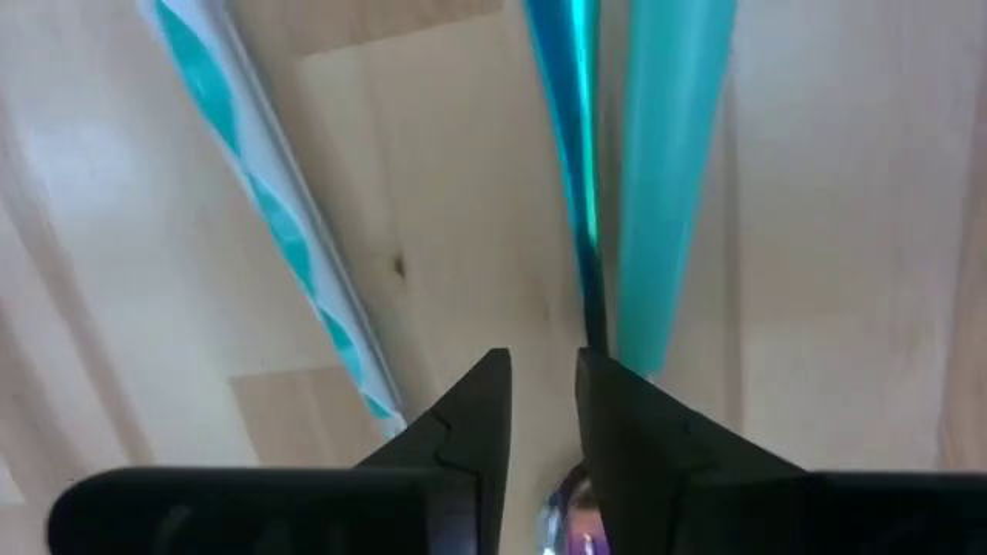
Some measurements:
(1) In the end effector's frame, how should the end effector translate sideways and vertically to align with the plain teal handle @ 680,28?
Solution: Move 2.4 centimeters right and 6.7 centimeters up.
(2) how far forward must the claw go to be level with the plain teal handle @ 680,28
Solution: Around 0.7 centimeters to go.
